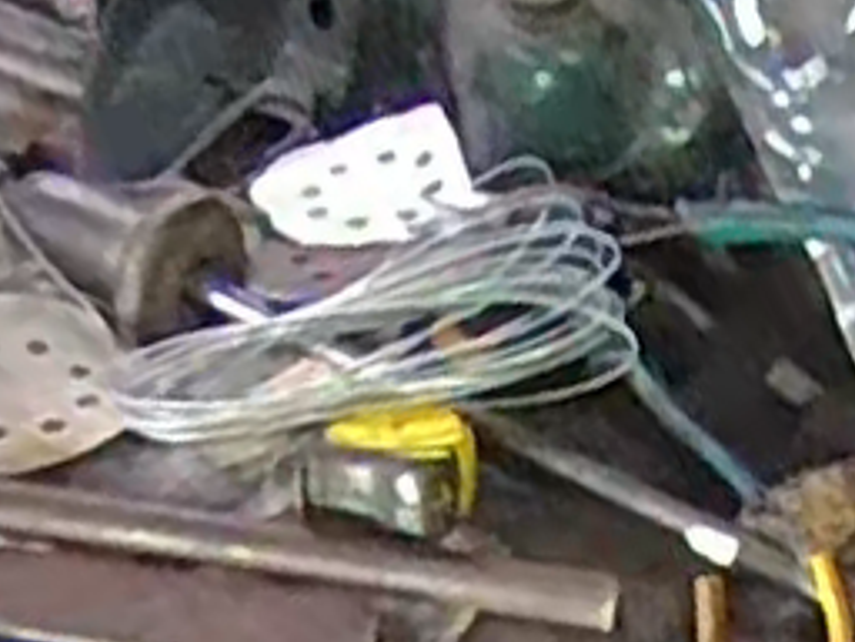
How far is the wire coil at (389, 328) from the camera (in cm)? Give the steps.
Edge pixels: (134, 433), (605, 209)
True size ≈ 22.9 cm
Size in the image = sqrt((605 - 134)^2 + (433 - 209)^2) = 522 px
Focal length ≈ 1960 px
Depth = focal length * true size / size in the image = 1960 * 22.9 / 522 = 86.0 cm
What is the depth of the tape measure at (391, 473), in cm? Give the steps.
Edge pixels: (302, 473), (479, 473)
True size ≈ 7.4 cm
Size in the image = 479 - 302 = 177 px
Depth = focal length * true size / size in the image = 1960 * 7.4 / 177 = 81.9 cm
